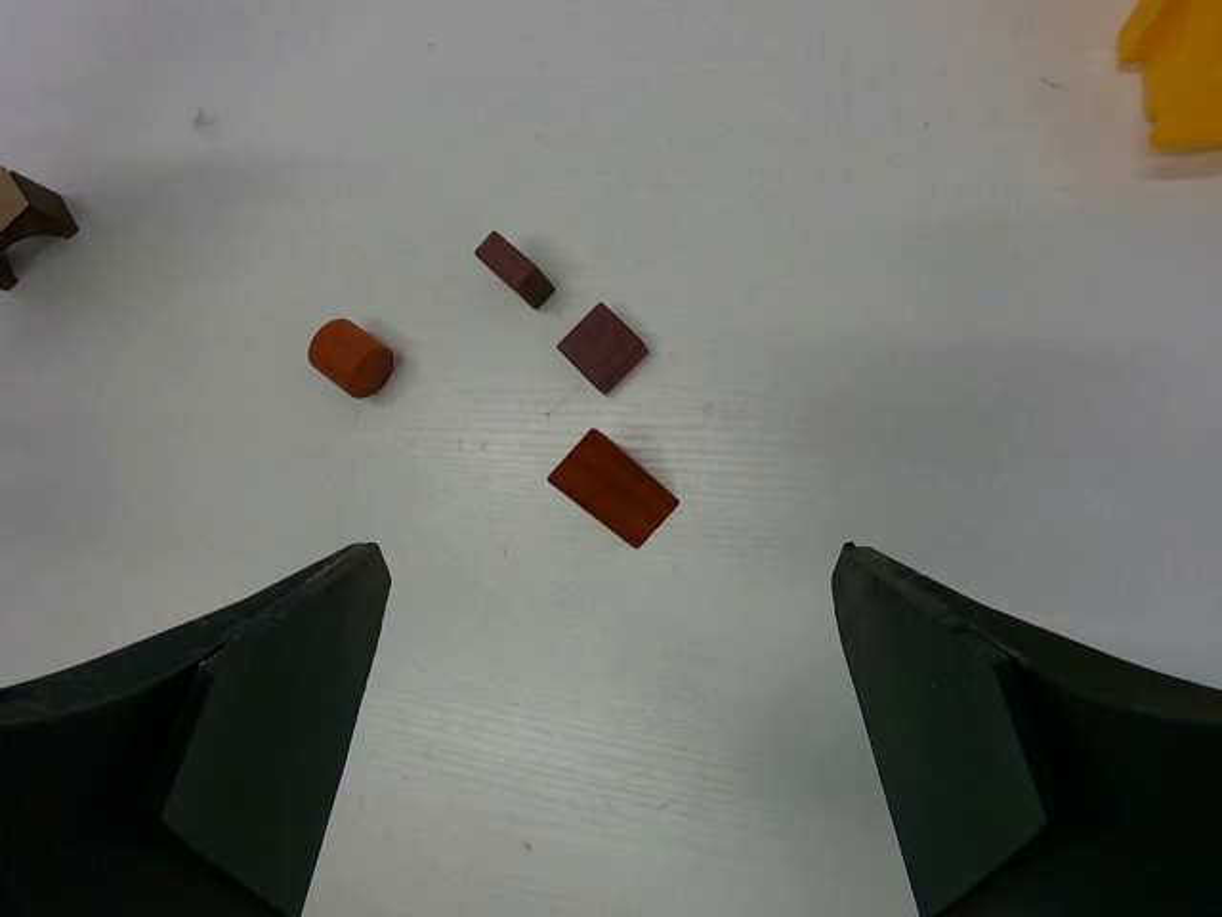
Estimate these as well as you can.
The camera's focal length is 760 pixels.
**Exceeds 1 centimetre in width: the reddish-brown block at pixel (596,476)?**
Yes.

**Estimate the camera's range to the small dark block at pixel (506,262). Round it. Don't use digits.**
Thirty-four centimetres.

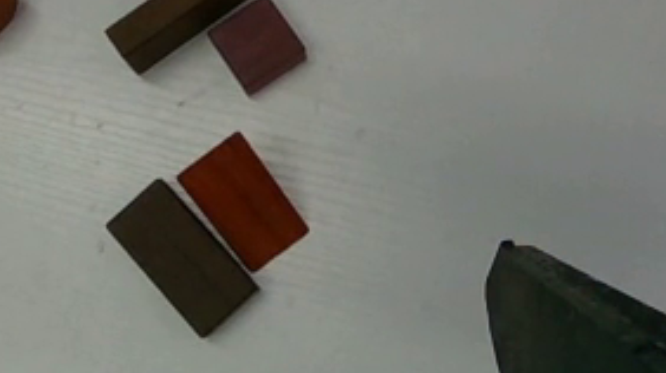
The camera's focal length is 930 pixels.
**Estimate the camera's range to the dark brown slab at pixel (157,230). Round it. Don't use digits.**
Thirty-seven centimetres.

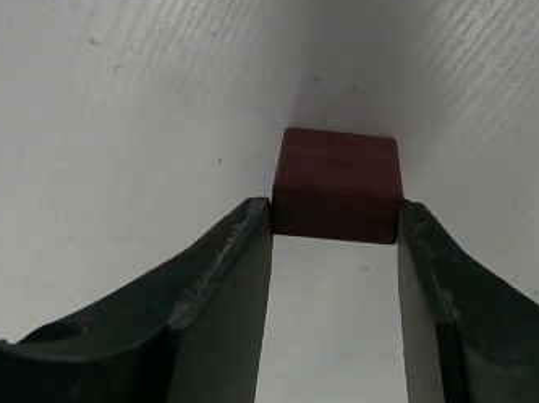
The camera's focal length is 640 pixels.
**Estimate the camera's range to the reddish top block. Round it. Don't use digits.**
Fourteen centimetres.

